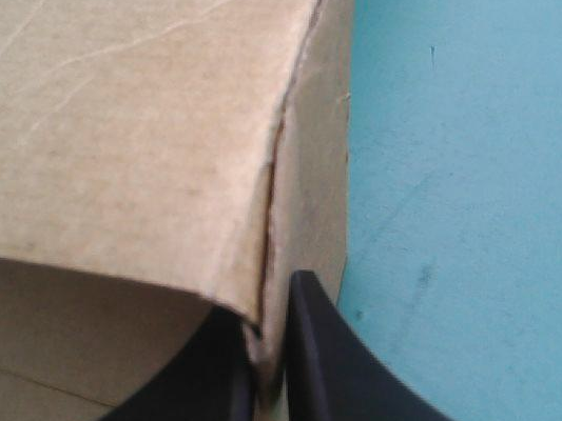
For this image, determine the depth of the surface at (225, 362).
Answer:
8.2cm
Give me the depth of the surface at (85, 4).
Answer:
10.7cm
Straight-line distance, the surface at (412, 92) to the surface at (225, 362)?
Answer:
25.5cm
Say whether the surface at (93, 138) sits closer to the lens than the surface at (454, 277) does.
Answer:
Yes
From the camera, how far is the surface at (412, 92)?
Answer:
30.3cm
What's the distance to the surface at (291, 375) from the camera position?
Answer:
10.1cm
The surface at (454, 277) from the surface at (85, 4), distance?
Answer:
21.1cm
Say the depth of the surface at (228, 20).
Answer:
10.0cm
